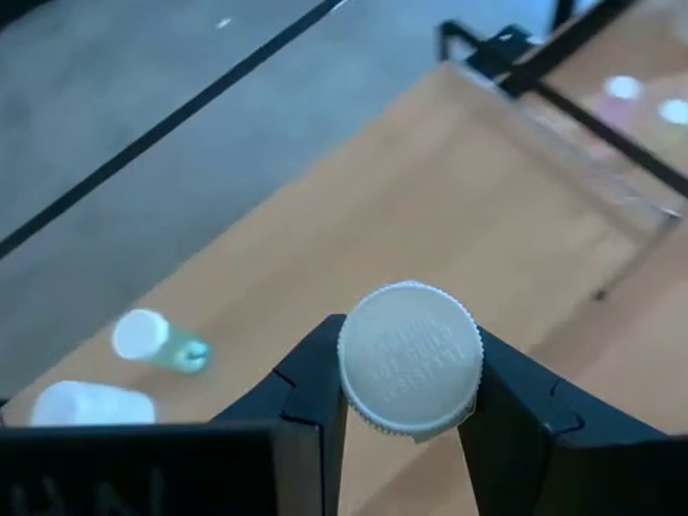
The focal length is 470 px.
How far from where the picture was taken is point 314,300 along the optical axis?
11.74 inches

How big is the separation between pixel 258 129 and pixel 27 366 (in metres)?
1.080

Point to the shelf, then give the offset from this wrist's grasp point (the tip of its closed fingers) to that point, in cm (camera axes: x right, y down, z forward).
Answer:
(374, 215), offset (0.6, -4.9, 20.5)

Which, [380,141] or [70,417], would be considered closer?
[70,417]

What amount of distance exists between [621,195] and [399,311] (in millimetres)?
259

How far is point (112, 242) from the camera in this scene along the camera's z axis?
1.622 m

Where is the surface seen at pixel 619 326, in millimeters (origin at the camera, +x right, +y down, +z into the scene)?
(239, 59, 389)

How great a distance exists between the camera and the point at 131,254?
1.584 metres

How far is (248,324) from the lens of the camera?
0.987 ft

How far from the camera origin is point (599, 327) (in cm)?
39.2

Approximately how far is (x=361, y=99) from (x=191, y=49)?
0.845 metres

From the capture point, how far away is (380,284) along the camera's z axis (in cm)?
29.3

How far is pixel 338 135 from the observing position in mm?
1597

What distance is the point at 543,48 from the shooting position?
19.81 inches

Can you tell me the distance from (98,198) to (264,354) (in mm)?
1687

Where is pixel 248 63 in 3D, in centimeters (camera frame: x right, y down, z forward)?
(-37.1, -76.0, 183.3)

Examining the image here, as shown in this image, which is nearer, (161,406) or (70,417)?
(70,417)

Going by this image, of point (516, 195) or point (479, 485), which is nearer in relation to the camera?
point (479, 485)
